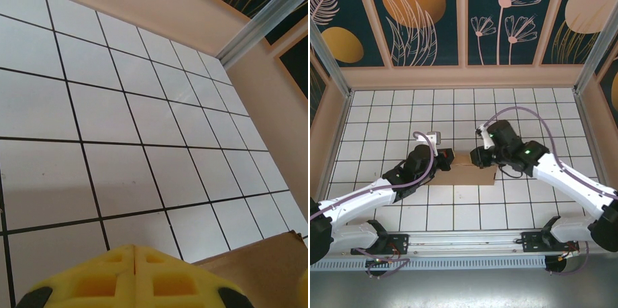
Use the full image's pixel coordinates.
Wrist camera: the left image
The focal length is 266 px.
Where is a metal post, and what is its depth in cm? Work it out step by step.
Location: (257, 30)
Endpoints: (252, 19), (266, 35)
Apparent span = sqrt((266 - 252)^2 + (35 - 19)^2) = 21 px
Physical span ≈ 5.6 cm
Depth = focal length * physical span / apparent span = 266 * 5.6 / 21 = 70.9 cm
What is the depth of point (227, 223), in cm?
41.5
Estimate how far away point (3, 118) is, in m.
0.29
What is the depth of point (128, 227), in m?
0.31
